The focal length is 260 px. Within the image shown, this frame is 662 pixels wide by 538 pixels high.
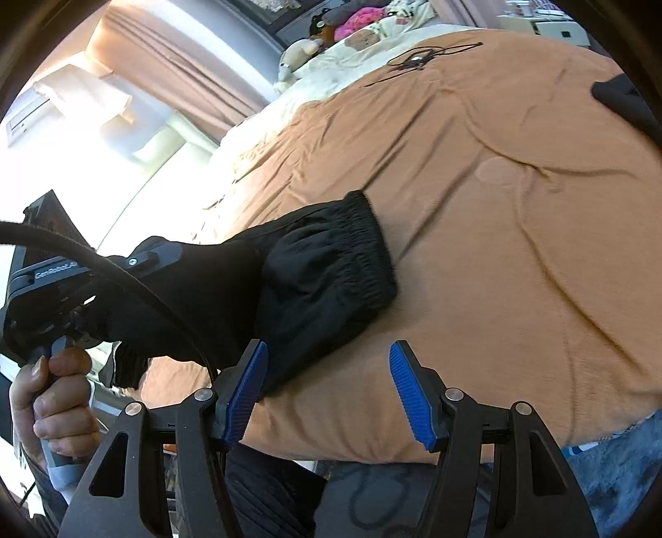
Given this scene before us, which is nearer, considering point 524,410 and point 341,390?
point 524,410

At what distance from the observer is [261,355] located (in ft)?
0.342

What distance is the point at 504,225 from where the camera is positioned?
0.154 m

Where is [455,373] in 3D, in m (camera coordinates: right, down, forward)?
(0.076, 0.055, 0.132)

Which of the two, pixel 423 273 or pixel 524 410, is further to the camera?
pixel 423 273

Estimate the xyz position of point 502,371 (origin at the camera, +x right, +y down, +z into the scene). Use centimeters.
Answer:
(9.8, 5.1, 11.4)

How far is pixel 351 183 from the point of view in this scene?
0.310m

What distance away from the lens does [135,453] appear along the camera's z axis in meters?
0.041

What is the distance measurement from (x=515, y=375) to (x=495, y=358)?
0.017 m

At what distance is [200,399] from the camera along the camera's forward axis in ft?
0.216

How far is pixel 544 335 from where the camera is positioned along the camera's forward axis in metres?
0.105

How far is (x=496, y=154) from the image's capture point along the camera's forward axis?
0.607ft

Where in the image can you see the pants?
[326,274]

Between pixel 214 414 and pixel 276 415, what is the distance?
0.153 meters

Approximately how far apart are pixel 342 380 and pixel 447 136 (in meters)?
0.280

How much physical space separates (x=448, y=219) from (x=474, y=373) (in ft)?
0.407

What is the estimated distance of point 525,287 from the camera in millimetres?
126

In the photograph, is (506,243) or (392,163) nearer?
(506,243)
